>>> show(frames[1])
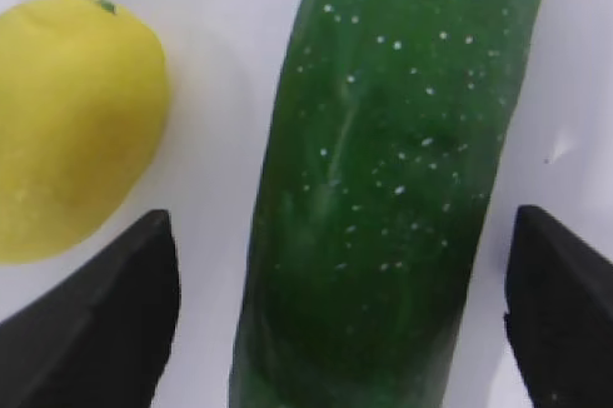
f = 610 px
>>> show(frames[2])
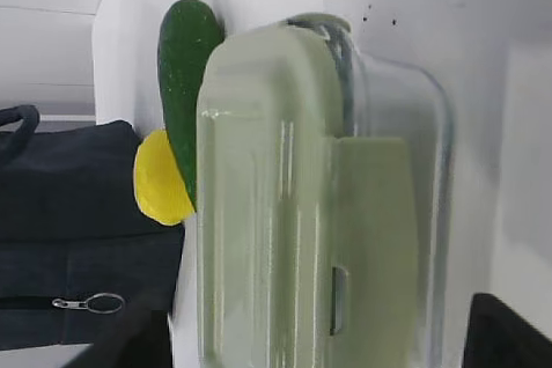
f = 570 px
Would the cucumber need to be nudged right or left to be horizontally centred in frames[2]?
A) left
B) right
B)
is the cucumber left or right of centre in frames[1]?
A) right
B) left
A)
